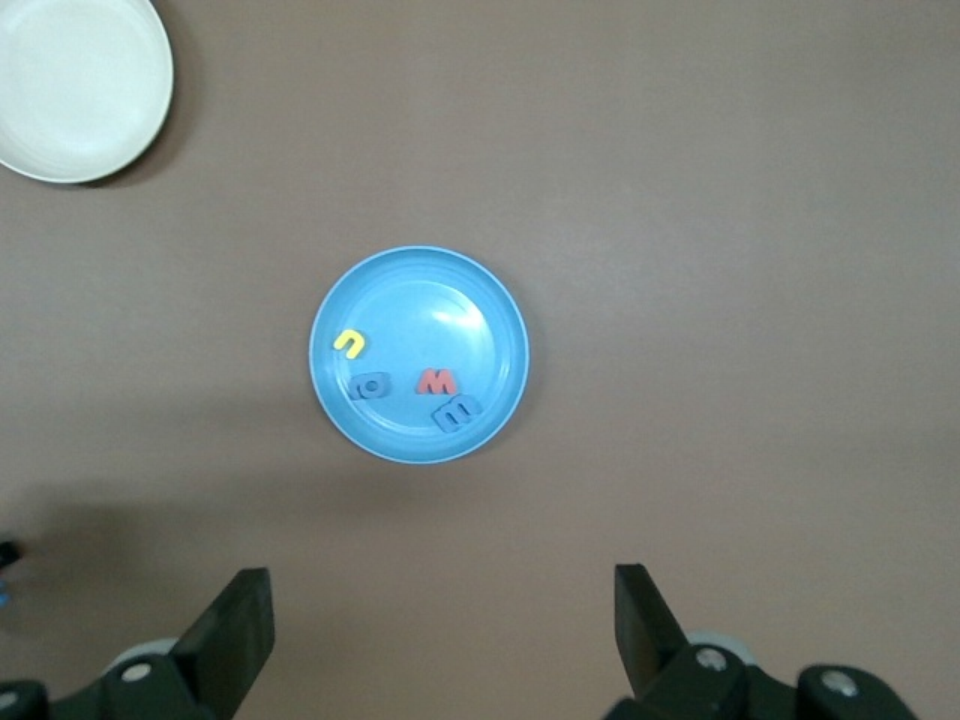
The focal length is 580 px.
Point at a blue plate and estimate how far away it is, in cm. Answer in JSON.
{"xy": [417, 338], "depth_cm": 54.4}
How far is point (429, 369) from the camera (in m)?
0.544
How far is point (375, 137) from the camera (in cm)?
53.9
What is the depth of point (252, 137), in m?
0.538
